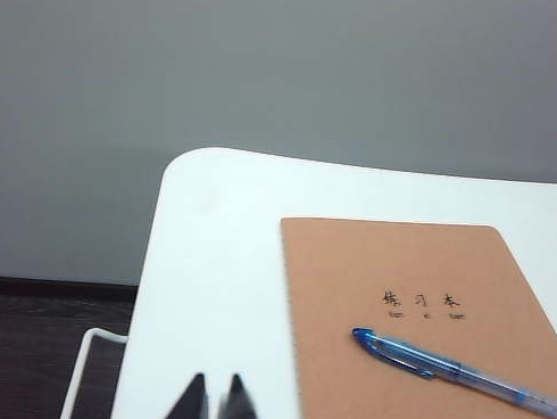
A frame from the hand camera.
Prompt: From the camera's point of view, is the surface at x=356, y=212 or the surface at x=121, y=85 farther away?
Response: The surface at x=121, y=85

Prompt: Depth to the surface at x=387, y=125, please. Report lengths in cm.
Response: 84.7 centimeters

Prompt: How far is the surface at x=452, y=170 from where the picture was taken (cm)?
Response: 91.1 centimeters

Prompt: what's the gap in depth from the surface at x=216, y=30 to the surface at x=63, y=370
Report lengths in cm.
Response: 31.0 centimeters

Prompt: In this photo, does the surface at x=396, y=400 lie less than 70 centimeters from the point the shot was taken from?
Response: Yep

Prompt: What distance separates the surface at x=356, y=212 from the surface at x=63, y=370 (cm)?
Response: 85.0 centimeters

